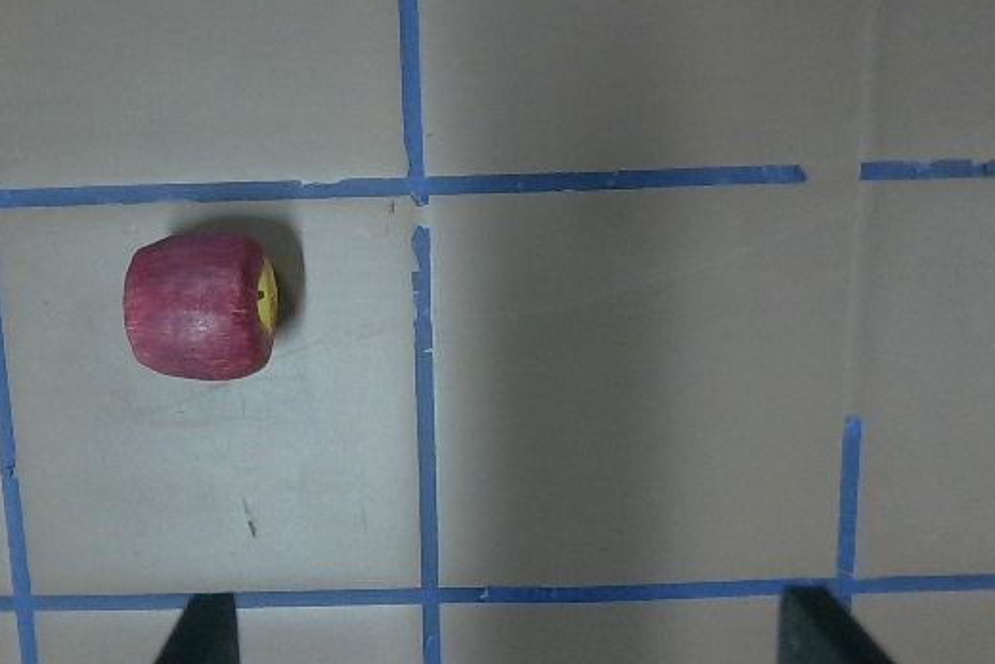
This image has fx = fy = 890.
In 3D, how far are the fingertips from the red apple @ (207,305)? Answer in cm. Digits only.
29.4
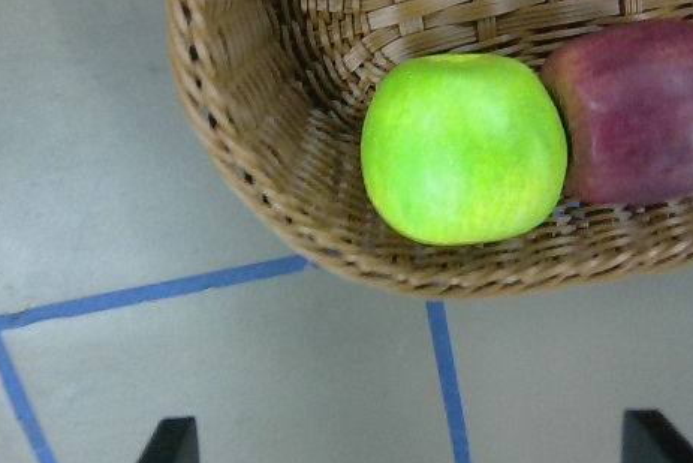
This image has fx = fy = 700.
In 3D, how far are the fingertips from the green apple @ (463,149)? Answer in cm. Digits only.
11.7
